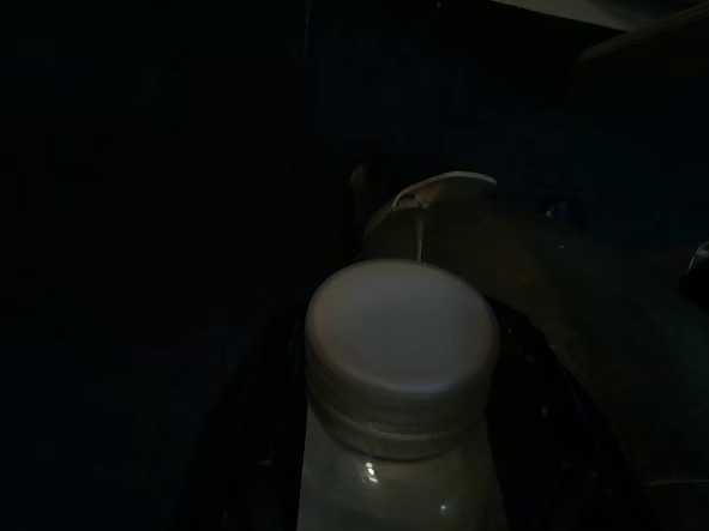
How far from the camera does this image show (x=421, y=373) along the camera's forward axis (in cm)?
7.8

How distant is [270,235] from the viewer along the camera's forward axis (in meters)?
0.547

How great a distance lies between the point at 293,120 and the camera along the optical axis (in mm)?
524

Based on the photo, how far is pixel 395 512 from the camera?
0.087 metres

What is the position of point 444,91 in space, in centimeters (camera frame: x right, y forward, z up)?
(10.0, 53.8, 19.3)

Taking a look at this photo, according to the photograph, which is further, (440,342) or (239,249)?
(239,249)

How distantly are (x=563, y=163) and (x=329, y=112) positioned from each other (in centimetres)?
28.3

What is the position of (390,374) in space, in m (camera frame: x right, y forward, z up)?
(0.006, 0.078, -0.017)

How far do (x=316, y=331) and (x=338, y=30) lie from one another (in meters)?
0.498

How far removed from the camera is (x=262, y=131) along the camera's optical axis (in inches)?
20.58

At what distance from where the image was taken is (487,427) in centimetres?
8.6

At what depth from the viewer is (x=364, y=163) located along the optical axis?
54.3 centimetres

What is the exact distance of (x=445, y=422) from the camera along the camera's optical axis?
0.259 feet

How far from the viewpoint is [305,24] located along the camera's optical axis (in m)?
0.504

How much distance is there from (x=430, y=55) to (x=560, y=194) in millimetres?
226

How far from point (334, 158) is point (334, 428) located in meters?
0.477

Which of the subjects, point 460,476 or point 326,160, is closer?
point 460,476

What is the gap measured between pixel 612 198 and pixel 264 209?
42.4 centimetres

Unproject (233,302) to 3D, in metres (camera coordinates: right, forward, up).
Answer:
(-0.137, 0.557, -0.042)
